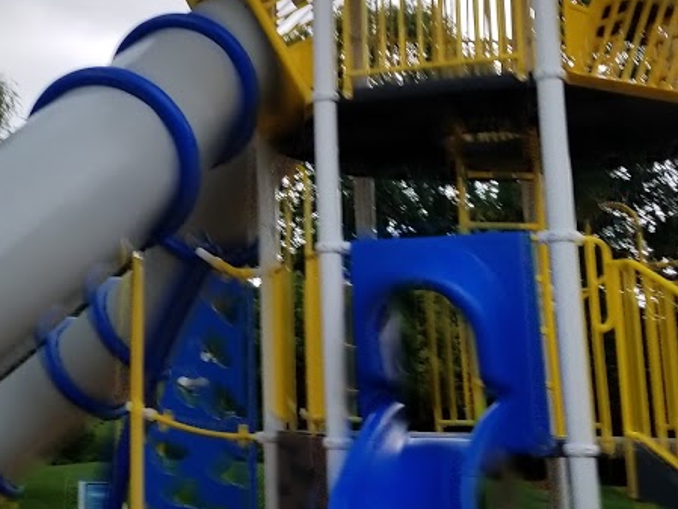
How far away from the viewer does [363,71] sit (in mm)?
6178

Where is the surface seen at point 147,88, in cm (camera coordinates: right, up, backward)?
(-99, 86, -610)

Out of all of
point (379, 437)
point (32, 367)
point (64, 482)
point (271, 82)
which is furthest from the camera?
point (64, 482)

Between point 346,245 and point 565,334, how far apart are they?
1189 millimetres

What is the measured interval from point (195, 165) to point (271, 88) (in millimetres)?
1031

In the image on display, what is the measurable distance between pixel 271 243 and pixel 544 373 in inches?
92.6

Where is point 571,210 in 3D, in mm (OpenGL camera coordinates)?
(1103, 212, -5783)

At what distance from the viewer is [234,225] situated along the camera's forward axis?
8.25m

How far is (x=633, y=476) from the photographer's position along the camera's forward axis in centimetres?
587

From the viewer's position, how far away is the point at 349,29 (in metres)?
6.67

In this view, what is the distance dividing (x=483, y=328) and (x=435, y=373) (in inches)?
109

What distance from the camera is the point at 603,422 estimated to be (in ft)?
19.6

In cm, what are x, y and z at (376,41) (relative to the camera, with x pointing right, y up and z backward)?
(20, 113, -632)

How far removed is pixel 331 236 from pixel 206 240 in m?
1.96

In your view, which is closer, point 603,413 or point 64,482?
point 603,413

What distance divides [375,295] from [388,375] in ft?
1.32

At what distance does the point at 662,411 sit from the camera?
19.2 feet

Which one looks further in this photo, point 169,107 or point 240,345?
point 240,345

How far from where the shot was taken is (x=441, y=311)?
334 inches

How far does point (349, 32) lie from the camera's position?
663 cm

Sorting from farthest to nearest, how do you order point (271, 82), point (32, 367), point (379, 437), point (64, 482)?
point (64, 482) → point (32, 367) → point (271, 82) → point (379, 437)

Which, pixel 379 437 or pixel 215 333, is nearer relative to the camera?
pixel 379 437

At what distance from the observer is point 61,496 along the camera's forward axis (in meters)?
21.9
